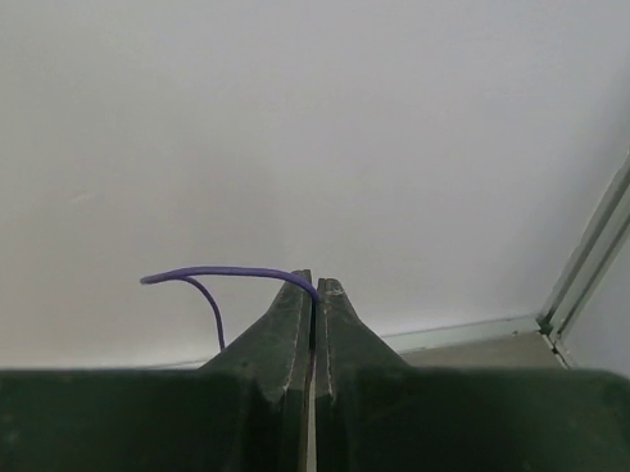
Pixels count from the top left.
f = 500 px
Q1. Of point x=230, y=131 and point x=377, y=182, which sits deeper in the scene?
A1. point x=377, y=182

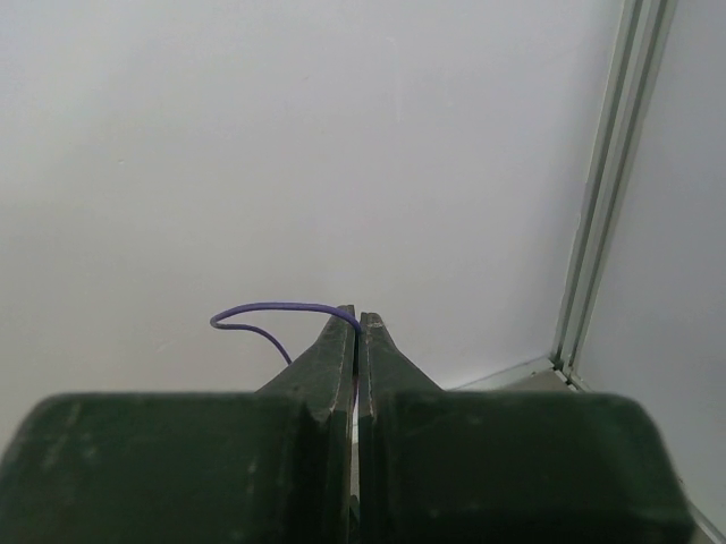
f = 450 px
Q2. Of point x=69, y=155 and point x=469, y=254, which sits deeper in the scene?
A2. point x=469, y=254

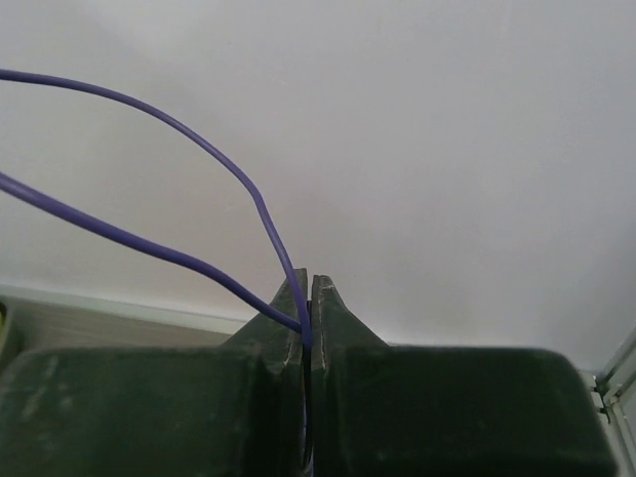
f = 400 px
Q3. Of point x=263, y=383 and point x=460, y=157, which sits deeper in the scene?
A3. point x=460, y=157

